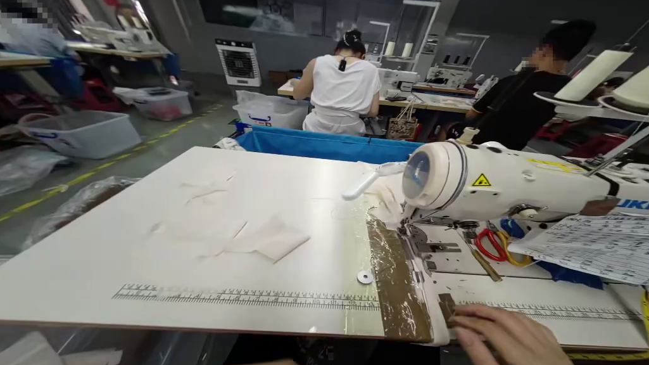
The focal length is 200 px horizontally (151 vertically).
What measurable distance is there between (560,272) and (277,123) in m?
1.532

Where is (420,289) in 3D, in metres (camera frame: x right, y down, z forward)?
(0.149, 0.218, 0.282)

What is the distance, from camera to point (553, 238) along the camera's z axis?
0.246 m

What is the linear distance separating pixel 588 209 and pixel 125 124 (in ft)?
8.464

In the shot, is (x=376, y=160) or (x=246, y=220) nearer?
(x=246, y=220)

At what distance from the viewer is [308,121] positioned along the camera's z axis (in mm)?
1317

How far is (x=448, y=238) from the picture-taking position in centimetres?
37.8

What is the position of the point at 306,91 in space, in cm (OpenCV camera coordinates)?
(-9.7, -68.0, 121.6)

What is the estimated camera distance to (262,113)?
1.359 m

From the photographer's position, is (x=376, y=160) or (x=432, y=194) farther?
(x=376, y=160)

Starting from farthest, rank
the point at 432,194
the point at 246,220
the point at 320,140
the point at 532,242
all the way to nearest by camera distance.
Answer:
the point at 320,140 → the point at 246,220 → the point at 532,242 → the point at 432,194

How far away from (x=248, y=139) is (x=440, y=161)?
86.8 centimetres

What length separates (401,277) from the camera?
0.976ft

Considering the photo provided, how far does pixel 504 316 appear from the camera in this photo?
0.178m

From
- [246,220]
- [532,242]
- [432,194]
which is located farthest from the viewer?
[246,220]

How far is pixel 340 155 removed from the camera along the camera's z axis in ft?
2.916

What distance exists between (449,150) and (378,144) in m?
0.691

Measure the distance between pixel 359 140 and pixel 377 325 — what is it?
816 millimetres

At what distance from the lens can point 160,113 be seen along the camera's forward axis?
83.36 inches

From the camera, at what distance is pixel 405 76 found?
1348mm

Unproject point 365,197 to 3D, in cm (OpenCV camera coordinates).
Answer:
(10.3, 4.9, 48.8)

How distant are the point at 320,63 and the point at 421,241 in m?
1.145

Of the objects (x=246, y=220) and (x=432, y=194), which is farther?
(x=246, y=220)
